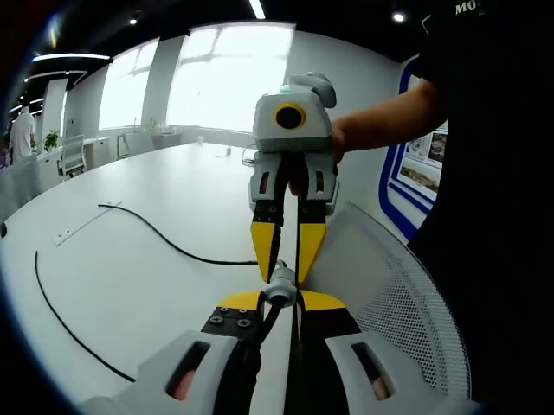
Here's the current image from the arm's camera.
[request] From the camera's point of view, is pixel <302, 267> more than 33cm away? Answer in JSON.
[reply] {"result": false}
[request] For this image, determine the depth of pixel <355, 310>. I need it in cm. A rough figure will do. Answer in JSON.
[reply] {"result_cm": 24}
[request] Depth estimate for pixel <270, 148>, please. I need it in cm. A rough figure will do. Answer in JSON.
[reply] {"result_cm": 19}
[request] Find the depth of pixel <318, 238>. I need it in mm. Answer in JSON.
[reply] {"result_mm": 145}
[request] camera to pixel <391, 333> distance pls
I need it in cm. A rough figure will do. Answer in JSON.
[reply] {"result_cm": 15}
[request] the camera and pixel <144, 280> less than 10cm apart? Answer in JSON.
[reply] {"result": false}
